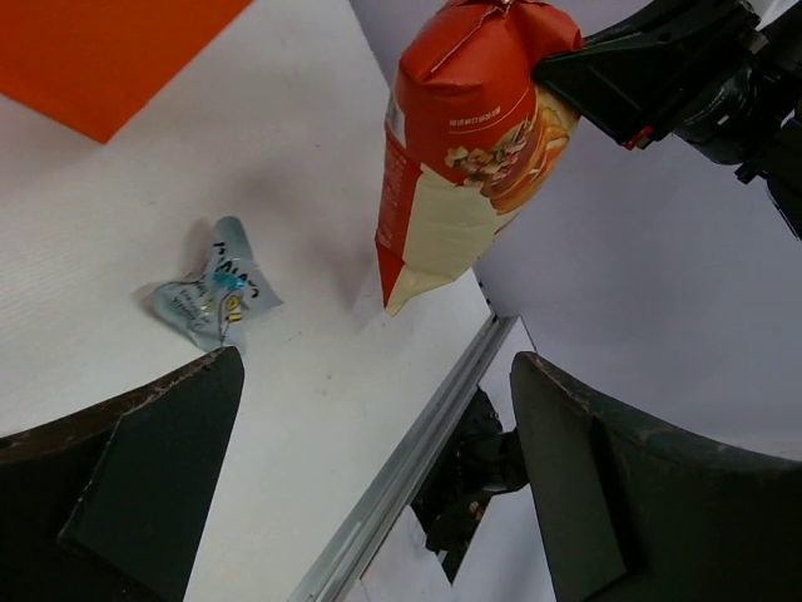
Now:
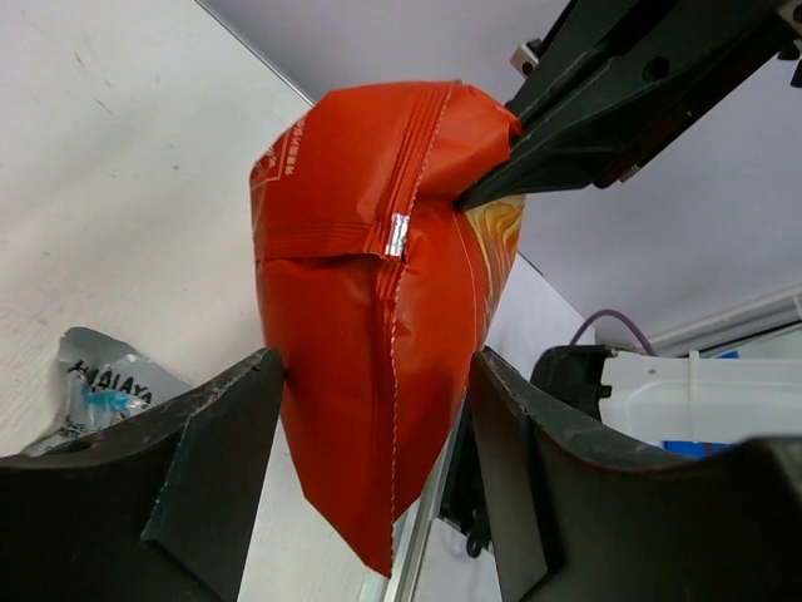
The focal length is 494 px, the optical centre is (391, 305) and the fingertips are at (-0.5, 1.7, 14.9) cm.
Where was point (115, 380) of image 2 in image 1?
[234, 270]
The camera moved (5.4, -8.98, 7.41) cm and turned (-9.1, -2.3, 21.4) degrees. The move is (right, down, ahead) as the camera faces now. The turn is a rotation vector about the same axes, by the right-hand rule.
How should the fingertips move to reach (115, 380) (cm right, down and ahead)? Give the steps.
In image 1: (234, 270)
Lens distortion: small
Corrected for the turn = (234, 270) rotated by (9.1, 2.3, -21.4) degrees = (237, 249)
Disparity in y = 249 − 380 = -131 px
Pixels from centre = 249 − 305 = -56 px
Depth = (focal length × move down − pixels from centre × move ahead) ÷ disparity = (494 × (-8.98) − (-56) × 7.41) ÷ (-131) = (-4436.12 − (-414.96)) ÷ (-131) = -4021.16 ÷ (-131) = 30.7 cm
Right of the camera ≈ -17.3 cm
Down from the camera ≈ 4.7 cm
From the fingertips = (right, down, depth) − fingertips = (-17.3, 4.7, 30.7) − (-0.5, 1.7, 14.9) = (-16.8, 3.0, 15.8) cm
Between the fingers? no
